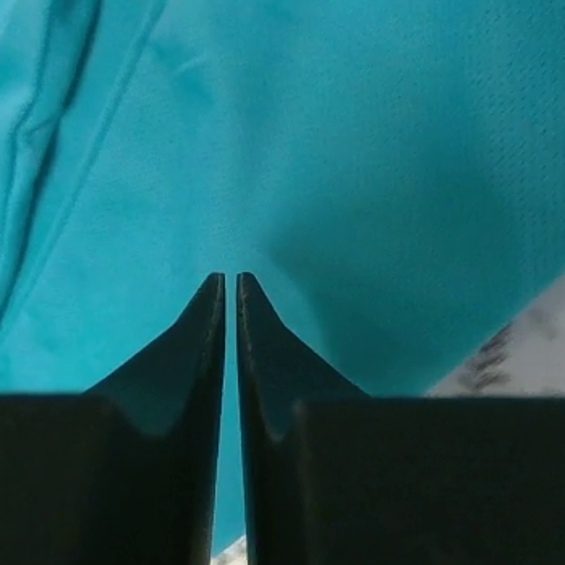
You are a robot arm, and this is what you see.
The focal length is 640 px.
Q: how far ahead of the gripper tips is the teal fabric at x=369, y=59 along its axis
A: 31 mm
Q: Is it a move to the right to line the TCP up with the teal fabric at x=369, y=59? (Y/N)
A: Y
